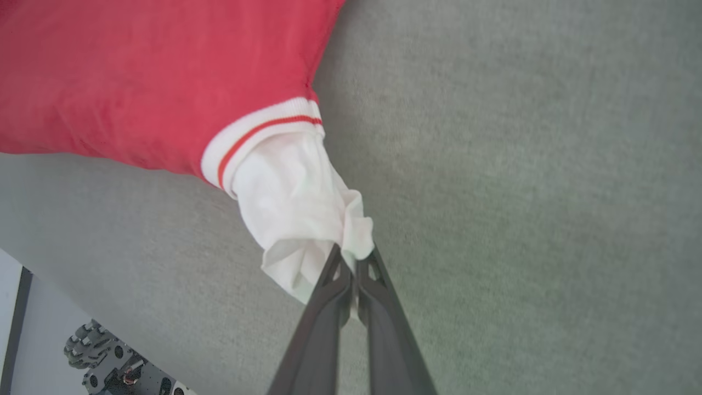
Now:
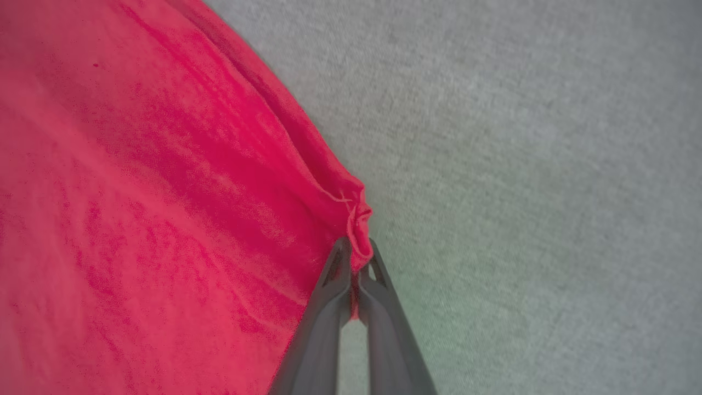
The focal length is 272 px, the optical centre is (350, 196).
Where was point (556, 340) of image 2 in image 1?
[594, 99]
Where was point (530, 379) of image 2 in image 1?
[579, 141]
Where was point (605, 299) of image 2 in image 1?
[630, 57]
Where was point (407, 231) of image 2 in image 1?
[435, 30]
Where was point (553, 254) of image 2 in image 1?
[565, 26]
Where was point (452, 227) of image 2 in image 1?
[472, 20]
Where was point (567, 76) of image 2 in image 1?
out of view
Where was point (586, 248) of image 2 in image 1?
[595, 17]
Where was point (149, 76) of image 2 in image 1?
out of view
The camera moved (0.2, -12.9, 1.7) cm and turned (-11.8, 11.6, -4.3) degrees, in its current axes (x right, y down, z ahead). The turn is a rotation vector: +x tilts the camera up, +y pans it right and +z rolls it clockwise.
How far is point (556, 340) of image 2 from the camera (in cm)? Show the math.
Match in image 1: (594, 99)
Lens distortion: too large to triangulate
Depth ≈ 11.7 cm
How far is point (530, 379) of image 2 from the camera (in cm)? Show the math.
Match in image 1: (579, 141)
Lens distortion: small
With the camera's turn undone = (579, 141) rotated by (11.8, -11.6, 4.3) degrees = (512, 106)
Disparity in y = 106 − 379 = -273 px
Pixels from centre = 106 − 196 = -90 px
Depth = (focal length × move down − pixels from centre × move ahead) ÷ disparity = (272 × (-12.9) − (-90) × 1.7) ÷ (-273) = (-3508.8 − (-153)) ÷ (-273) = -3355.8 ÷ (-273) = 12.3 cm
